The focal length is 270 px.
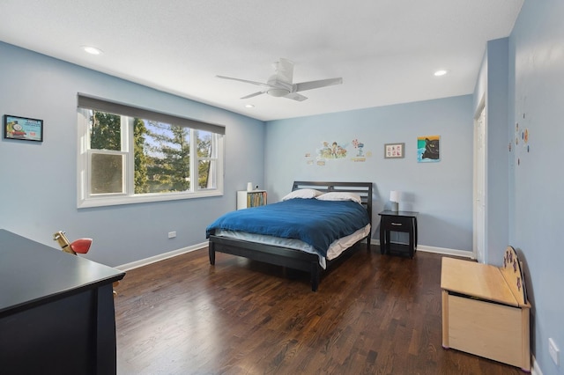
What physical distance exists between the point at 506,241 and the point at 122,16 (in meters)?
3.74

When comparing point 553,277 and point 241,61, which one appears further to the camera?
point 241,61

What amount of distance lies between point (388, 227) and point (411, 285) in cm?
129

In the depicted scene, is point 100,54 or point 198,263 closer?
point 100,54

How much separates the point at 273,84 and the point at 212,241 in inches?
87.5

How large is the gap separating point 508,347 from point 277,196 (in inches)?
183

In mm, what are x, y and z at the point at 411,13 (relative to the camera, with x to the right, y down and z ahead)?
(988, -1331, 2066)

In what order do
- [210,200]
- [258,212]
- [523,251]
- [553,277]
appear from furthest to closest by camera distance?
[210,200] > [258,212] > [523,251] > [553,277]

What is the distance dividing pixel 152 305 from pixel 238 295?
83 cm

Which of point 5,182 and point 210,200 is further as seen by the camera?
point 210,200

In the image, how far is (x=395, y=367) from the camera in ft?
5.76

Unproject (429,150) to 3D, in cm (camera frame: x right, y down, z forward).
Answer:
(241, -61, 440)

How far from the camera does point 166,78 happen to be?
3.47 metres

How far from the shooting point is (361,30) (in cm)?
229

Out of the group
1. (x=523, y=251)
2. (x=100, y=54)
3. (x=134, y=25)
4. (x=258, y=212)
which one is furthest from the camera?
(x=258, y=212)

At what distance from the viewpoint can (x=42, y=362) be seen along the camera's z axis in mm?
891

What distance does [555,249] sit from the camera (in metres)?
1.37

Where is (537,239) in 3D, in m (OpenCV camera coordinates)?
(1.55, 0.32, 1.64)

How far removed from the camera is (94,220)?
3283mm

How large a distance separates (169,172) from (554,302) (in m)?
4.39

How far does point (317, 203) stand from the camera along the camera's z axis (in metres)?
4.60

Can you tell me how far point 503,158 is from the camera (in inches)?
94.7

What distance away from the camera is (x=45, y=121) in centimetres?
287
